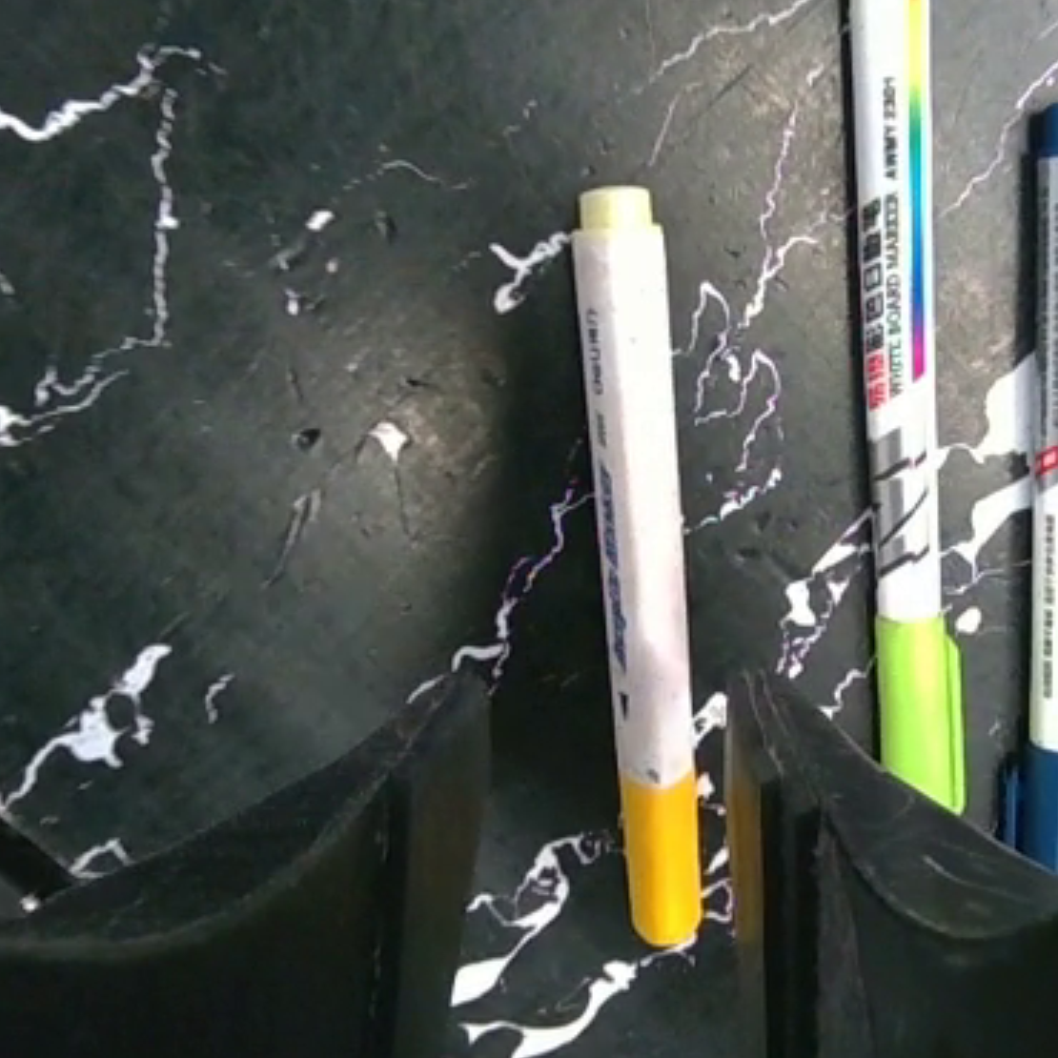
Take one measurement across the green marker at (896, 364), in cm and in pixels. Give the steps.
Physical size ≈ 1.0 cm
Edge pixels: (865, 366), (937, 362)
Size in the image = √((937 - 865)² + (366 - 362)²) = 72 px
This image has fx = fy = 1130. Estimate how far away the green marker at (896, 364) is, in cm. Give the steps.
Depth = focal length · physical size / size in the image = 1130 · 1.0 / 72 = 15.7 cm
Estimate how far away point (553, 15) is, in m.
0.160
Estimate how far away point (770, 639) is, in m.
0.187
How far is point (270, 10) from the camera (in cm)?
15.9
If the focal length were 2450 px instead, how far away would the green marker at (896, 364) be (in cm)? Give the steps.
Depth = focal length · physical size / size in the image = 2450 · 1.0 / 72 = 34.0 cm
